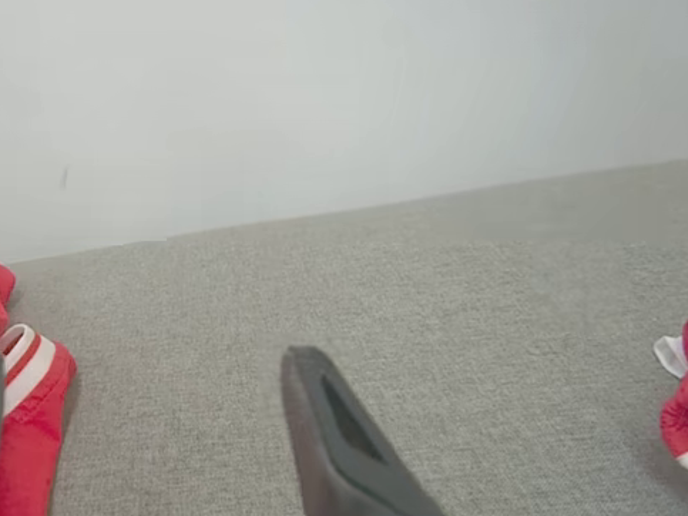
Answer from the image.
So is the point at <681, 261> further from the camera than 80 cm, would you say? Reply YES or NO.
NO
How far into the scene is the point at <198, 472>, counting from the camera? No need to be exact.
Around 23 cm
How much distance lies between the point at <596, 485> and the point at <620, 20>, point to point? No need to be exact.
Around 48 cm
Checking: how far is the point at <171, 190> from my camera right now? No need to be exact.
Around 60 cm
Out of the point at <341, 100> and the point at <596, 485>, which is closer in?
The point at <596, 485>
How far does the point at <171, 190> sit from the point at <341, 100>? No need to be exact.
Around 16 cm
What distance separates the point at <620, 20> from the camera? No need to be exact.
Around 62 cm
